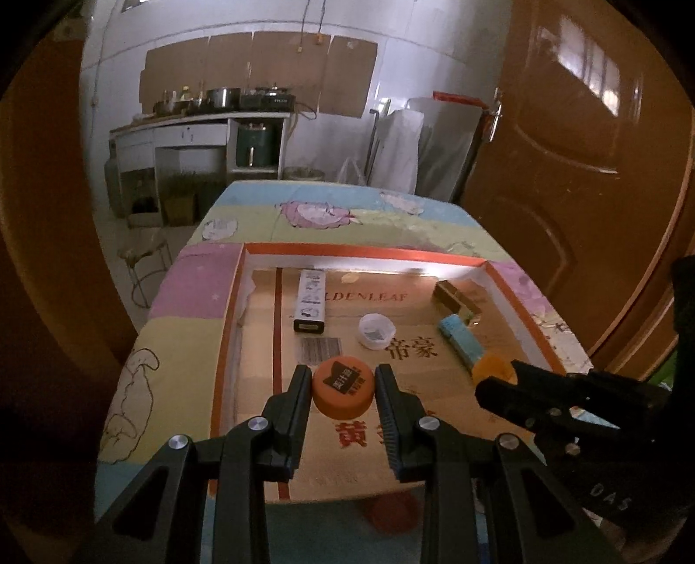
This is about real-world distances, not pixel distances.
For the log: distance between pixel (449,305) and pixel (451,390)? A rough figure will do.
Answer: 10 cm
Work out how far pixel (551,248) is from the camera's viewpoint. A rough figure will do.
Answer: 60 cm
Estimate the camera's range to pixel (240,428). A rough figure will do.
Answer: 7 cm
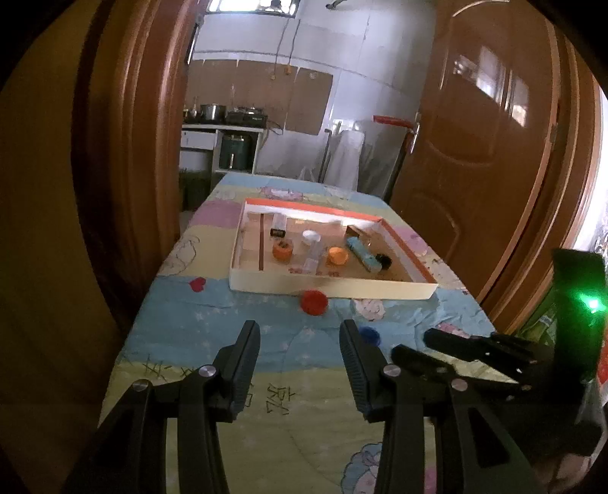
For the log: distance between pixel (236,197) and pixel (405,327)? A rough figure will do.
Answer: 45 cm
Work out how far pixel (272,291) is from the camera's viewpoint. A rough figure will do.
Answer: 28 cm
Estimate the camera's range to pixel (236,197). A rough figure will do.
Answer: 52 cm
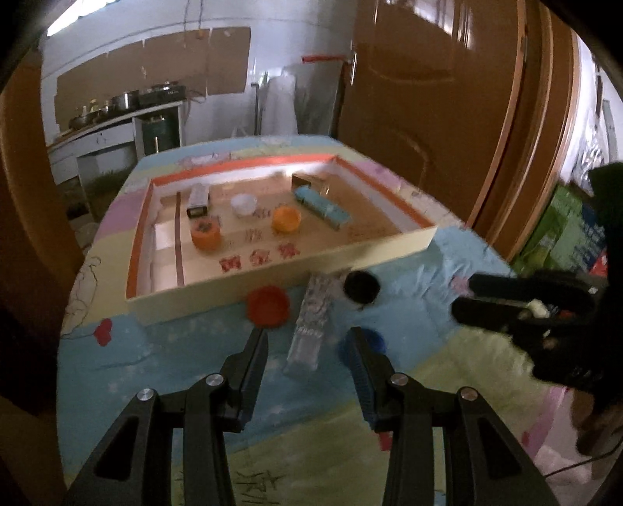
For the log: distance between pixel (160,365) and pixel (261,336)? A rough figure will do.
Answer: 9 cm
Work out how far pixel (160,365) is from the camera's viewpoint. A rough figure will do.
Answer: 13 cm
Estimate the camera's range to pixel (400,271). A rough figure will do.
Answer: 22 cm
